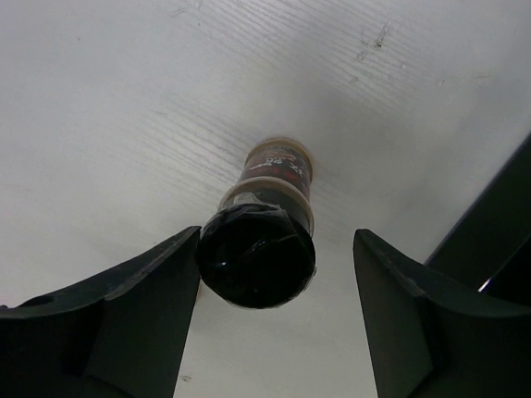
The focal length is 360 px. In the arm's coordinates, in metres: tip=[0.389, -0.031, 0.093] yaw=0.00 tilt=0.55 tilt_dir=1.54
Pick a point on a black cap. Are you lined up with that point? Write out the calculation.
Black cap: at (264, 235)
Spot straight below the gripper: (279, 235)
Gap right in the image ~ -0.005 m
Gap up in the image ~ 0.014 m
Image right, in the arm's axes = (cos(yaw), sin(yaw)) = (cos(0.00), sin(0.00)) = (1.000, 0.000)
Image up, in the arm's axes = (-sin(yaw), cos(yaw)) = (0.000, 1.000)
Move = gap right * image right + gap up * image up = -0.005 * (1.000, 0.000) + 0.014 * (0.000, 1.000) = (-0.005, 0.014) m
Target = tip + move = (0.389, -0.031) + (-0.005, 0.014) = (0.384, -0.017) m
Length of the move = sqrt((-0.005)**2 + 0.014**2) = 0.015 m
Lined up (within 0.02 m)? 0.015 < 0.02, so yes
